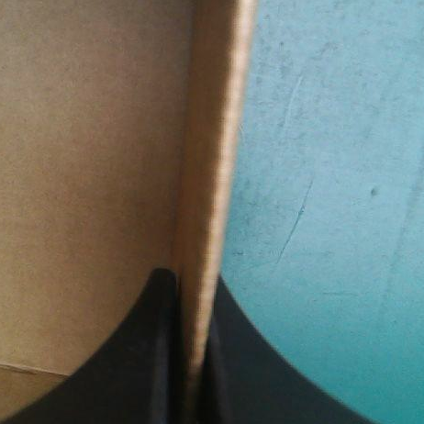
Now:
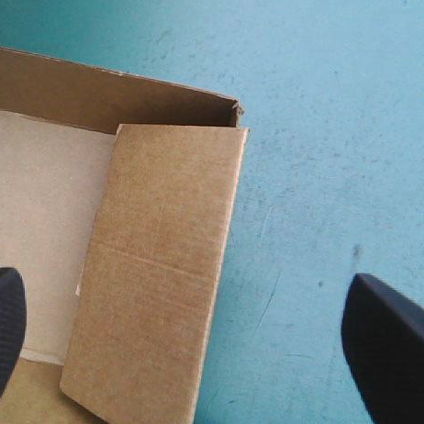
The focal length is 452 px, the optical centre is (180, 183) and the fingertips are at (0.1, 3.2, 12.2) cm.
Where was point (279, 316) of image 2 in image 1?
[311, 242]
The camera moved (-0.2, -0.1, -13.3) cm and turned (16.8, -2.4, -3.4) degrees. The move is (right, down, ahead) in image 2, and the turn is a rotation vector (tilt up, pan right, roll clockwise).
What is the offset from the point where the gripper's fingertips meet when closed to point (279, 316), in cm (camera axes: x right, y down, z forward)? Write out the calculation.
Match in image 1: (311, 242)
Lens distortion: small
With the camera's turn undone = (311, 242) rotated by (-16.8, 2.4, 3.4) degrees = (337, 398)
Shift in y = 398 - 316 = 82 px
Pixels from centre = 398 - 183 = 215 px
Depth = (focal length * move down - pixels from centre * move ahead) / shift = (452 * (-0.1) - 215 * (-13.3)) / 82 = (-45.2 - (-2859.5)) / 82 = 2814.3 / 82 = 34.3 cm
Right of the camera = (x - centre x) * depth / focal length = (279 - 180) * 34.3 / 452 = 7.5 cm
Down from the camera = (y - centre y) * depth / focal length = (316 - 183) * 34.3 / 452 = 10.1 cm
From the fingertips = (right, down, depth) - fingertips = (7.5, 10.1, 34.3) - (0.1, 3.2, 12.2) = (7.4, 6.9, 22.1) cm
Between the fingers? no
